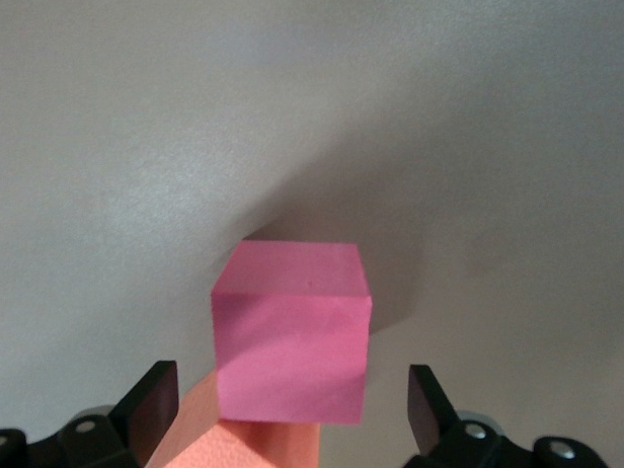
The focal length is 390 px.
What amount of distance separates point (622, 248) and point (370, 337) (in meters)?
0.137

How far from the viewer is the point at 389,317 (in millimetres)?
213

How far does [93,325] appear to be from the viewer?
0.721 ft

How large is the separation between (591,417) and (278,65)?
0.872 ft

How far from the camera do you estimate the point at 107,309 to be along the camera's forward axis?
0.216m

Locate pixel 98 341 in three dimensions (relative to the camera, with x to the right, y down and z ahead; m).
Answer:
(-0.121, 0.061, 0.223)

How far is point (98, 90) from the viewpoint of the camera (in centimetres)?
18.0

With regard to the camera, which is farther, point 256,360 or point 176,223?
point 176,223

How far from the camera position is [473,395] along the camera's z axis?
228 millimetres

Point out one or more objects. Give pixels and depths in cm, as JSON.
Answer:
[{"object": "small matte pink foam cube", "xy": [291, 327], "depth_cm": 14.9}]

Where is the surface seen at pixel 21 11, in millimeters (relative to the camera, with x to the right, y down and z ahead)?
(-125, -96, 171)

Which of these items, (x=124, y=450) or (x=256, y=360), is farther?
(x=256, y=360)

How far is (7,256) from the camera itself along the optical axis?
208mm

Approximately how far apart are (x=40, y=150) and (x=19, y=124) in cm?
1.4

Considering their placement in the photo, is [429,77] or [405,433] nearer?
[429,77]

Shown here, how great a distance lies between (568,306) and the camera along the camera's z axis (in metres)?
0.207

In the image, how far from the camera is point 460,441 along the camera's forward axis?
0.100 m

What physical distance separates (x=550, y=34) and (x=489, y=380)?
180 mm
